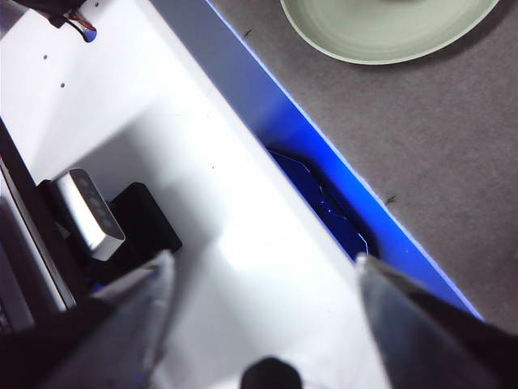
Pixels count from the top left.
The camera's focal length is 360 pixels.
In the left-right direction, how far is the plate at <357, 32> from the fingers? 8.4 cm right, roughly.
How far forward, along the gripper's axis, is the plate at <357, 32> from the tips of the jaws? About 24.9 cm along the axis.
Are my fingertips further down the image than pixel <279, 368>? No.
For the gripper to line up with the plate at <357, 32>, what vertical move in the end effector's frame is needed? 8.9 cm up.
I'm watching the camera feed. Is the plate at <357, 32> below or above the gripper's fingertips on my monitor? The plate at <357, 32> appears above the gripper's fingertips in the photo.
